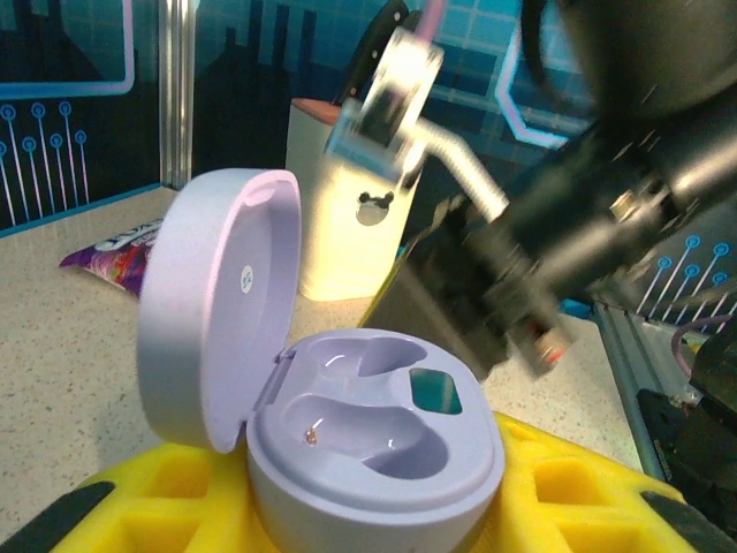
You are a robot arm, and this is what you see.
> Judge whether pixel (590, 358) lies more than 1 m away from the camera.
No
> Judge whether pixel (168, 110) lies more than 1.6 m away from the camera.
No
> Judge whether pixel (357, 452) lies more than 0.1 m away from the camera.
No
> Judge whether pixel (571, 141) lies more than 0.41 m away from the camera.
No
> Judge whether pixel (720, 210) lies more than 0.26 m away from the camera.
Yes
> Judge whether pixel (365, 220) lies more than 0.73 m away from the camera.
No
